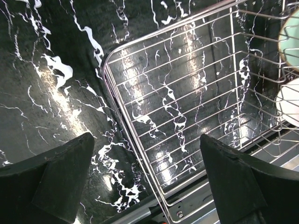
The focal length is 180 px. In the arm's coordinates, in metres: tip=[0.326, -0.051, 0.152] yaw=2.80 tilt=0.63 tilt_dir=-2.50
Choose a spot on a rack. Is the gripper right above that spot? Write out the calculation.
Rack: pixel (187, 116)
Spot straight below the gripper: (114, 96)
Gap right in the image ≈ 0.133 m
Gap up in the image ≈ -0.051 m
Image right, in the arm's axes = (cos(yaw), sin(yaw)) = (cos(2.80), sin(2.80)) = (-0.942, 0.335)
Image up, in the arm's axes = (-sin(yaw), cos(yaw)) = (-0.335, -0.942)
Move = gap right * image right + gap up * image up = 0.133 * (-0.942, 0.335) + (-0.051) * (-0.335, -0.942) = (-0.108, 0.093) m
New position = tip + move = (0.326, -0.051) + (-0.108, 0.093) = (0.218, 0.042) m
Length of the move = sqrt((-0.108)^2 + 0.093^2) = 0.143 m
Lined up (within 0.02 m)? 0.143 >= 0.02, so no
